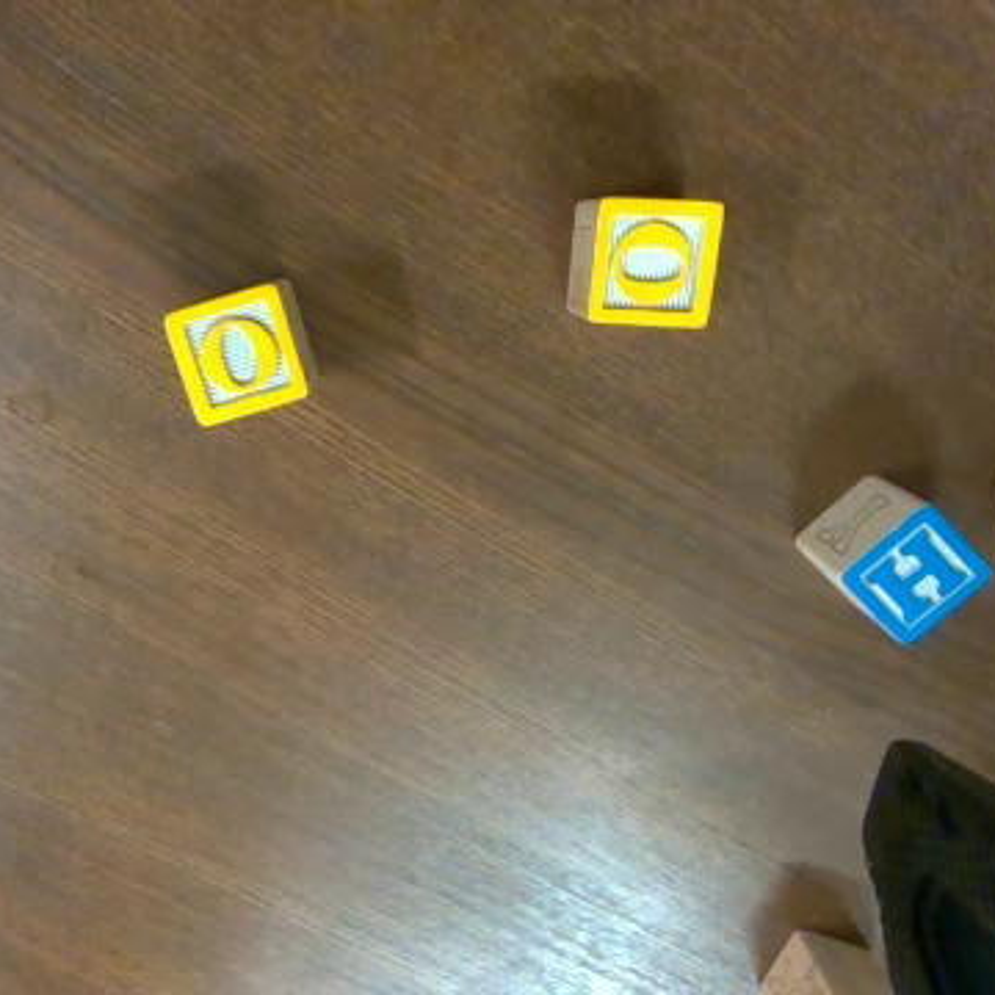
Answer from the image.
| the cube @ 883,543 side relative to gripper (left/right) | right |
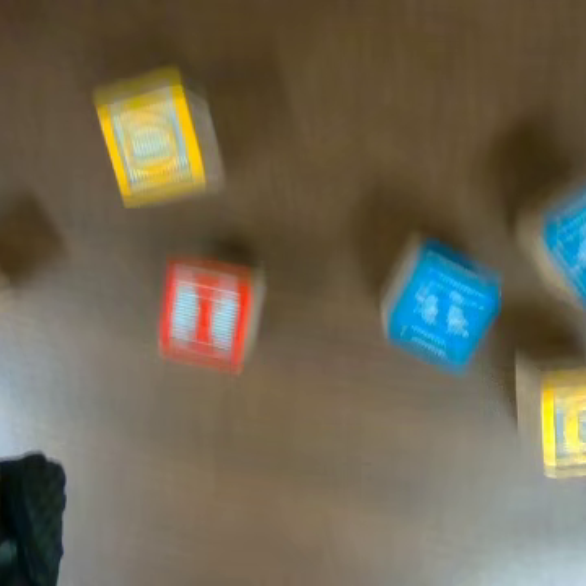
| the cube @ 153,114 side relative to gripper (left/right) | left |
